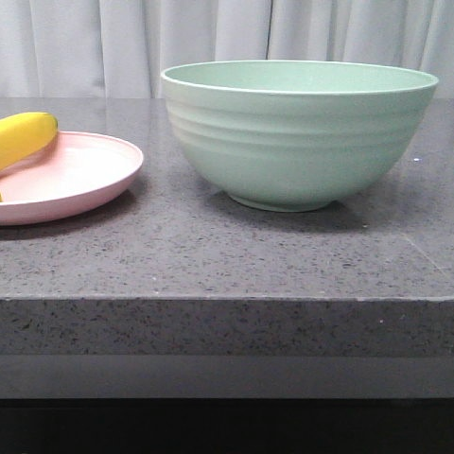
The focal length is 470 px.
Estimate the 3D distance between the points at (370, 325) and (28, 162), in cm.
34.3
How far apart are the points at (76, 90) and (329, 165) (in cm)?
63.6
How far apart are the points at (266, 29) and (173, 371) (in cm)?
67.1
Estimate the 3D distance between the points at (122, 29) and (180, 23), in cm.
9.8
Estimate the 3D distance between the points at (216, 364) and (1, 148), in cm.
25.4
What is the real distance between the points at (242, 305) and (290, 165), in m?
0.097
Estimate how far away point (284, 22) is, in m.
0.783
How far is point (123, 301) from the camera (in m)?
0.253
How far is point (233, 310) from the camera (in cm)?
25.3
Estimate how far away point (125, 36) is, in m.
0.786
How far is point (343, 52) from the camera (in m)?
0.816
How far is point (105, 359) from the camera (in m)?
0.291
